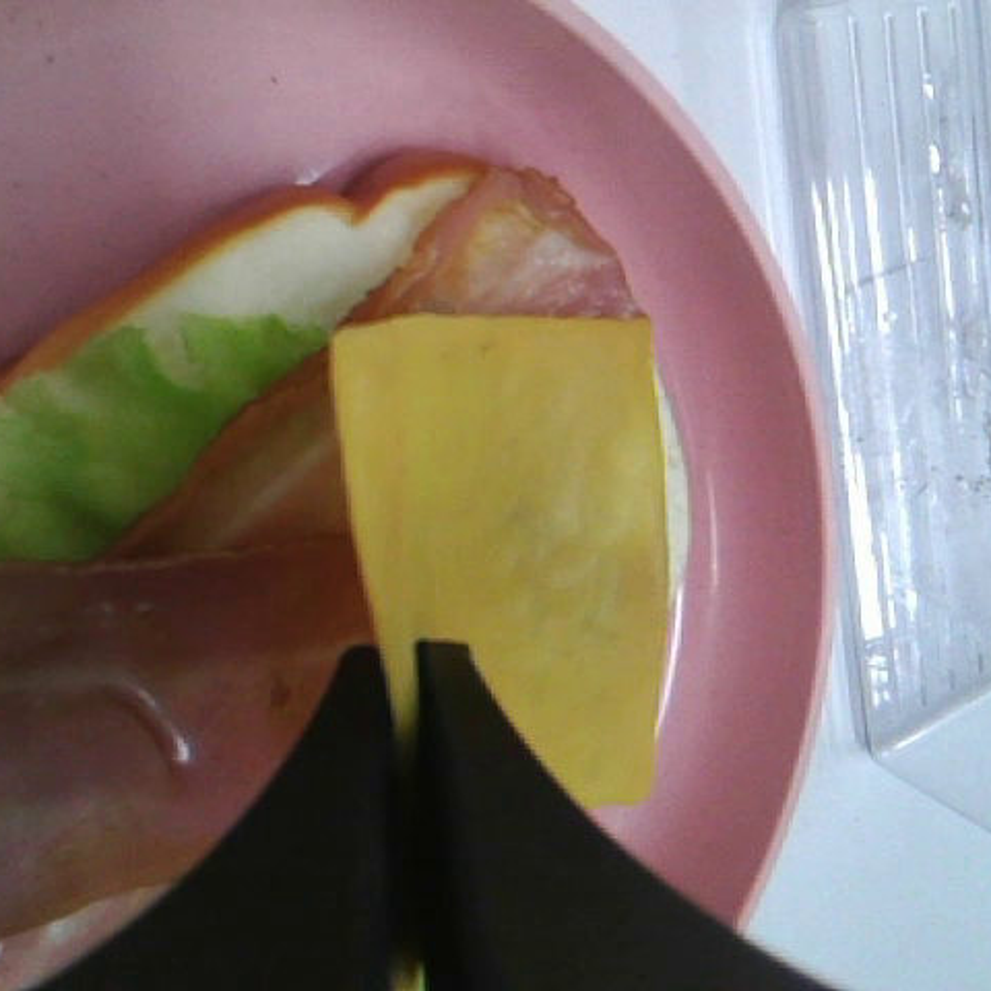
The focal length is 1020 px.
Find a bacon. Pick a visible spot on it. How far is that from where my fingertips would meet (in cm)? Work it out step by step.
Where the fingertips would meet: at (397, 717), depth ≈ 12.1 cm
Bacon: at (11, 744), depth ≈ 12.0 cm
Forward = object depth - fingertip depth = 12.0 - 12.1 = -0.1 cm
Right of the fingertips ≈ -4.5 cm
Down from the fingertips ≈ 0.3 cm
Total distance = √(forward² + right² + down²) = √((-0.1)² + (-4.5)² + 0.3²) = 4.5 cm
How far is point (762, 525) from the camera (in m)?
0.189
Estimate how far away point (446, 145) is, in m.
0.162
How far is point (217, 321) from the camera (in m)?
0.137
